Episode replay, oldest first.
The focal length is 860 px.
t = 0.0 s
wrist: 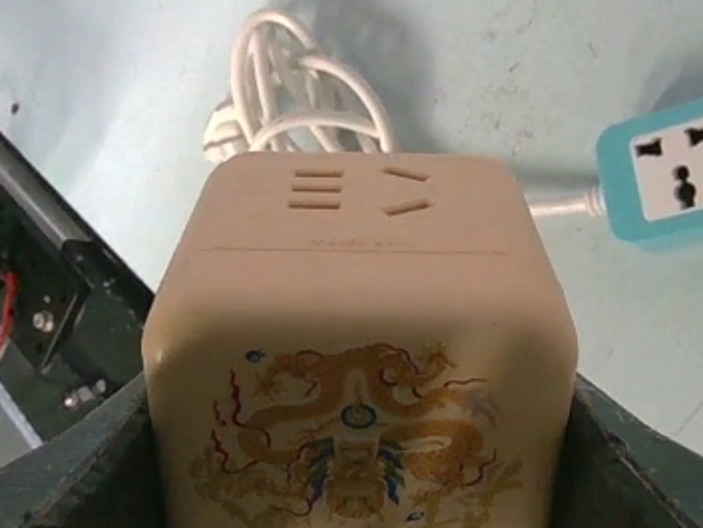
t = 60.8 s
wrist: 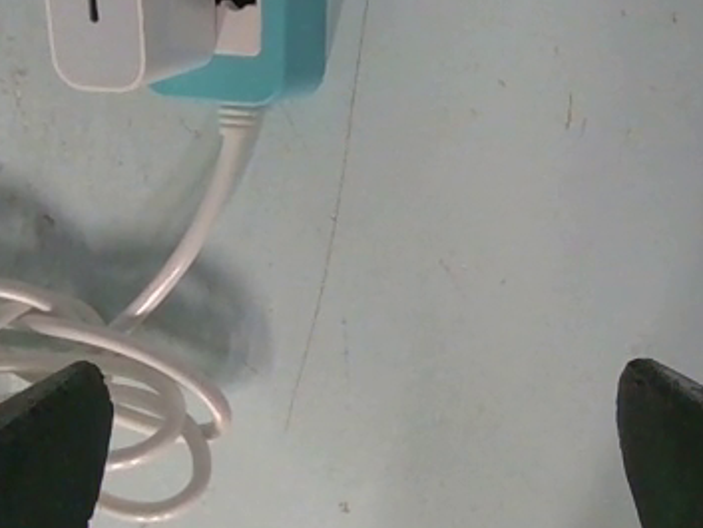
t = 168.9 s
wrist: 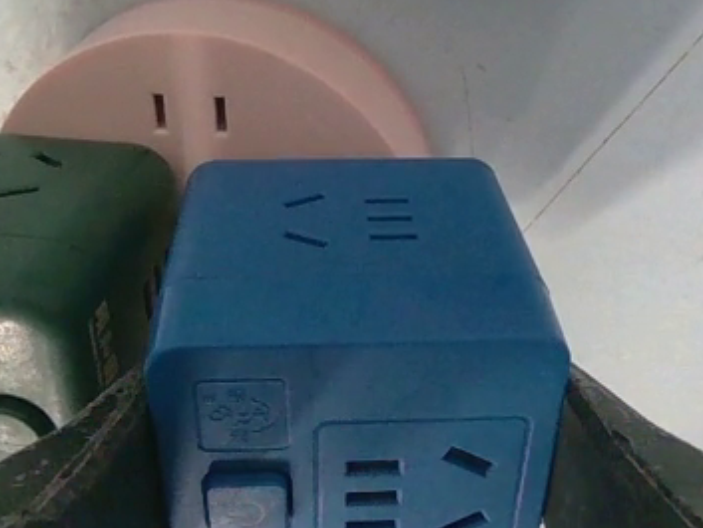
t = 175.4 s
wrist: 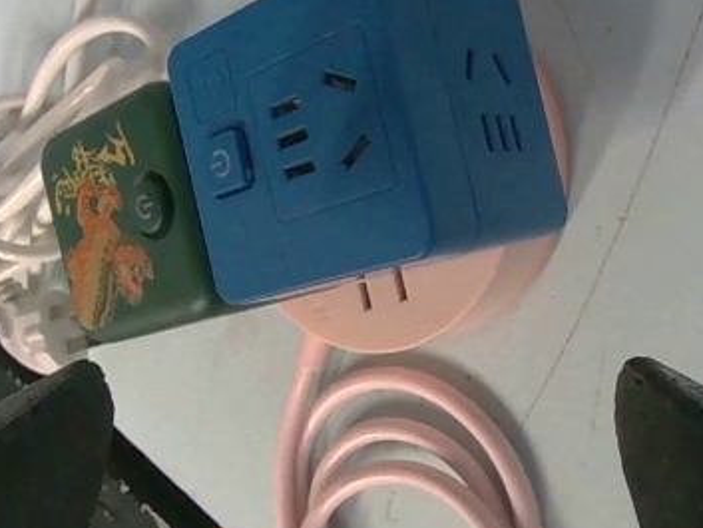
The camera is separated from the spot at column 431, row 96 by 16.0 cm.
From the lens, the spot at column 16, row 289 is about 36.1 cm away.
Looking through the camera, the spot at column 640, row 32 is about 21.2 cm away.
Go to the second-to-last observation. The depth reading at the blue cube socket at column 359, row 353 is 11.4 cm.
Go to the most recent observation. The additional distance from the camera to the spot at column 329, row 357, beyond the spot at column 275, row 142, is 10.9 cm.
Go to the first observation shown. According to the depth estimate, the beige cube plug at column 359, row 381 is 10.8 cm from the camera.
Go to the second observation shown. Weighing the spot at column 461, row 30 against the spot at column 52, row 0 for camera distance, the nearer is the spot at column 52, row 0.
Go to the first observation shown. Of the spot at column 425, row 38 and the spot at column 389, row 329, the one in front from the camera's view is the spot at column 389, row 329.
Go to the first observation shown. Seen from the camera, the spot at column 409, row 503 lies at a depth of 8.5 cm.
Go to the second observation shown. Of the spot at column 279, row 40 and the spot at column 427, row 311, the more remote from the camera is the spot at column 427, row 311.
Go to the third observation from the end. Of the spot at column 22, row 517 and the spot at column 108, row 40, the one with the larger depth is the spot at column 108, row 40.
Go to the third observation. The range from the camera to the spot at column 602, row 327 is 22.1 cm.
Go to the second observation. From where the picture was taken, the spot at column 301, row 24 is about 25.5 cm away.
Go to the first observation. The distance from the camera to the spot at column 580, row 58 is 37.7 cm.
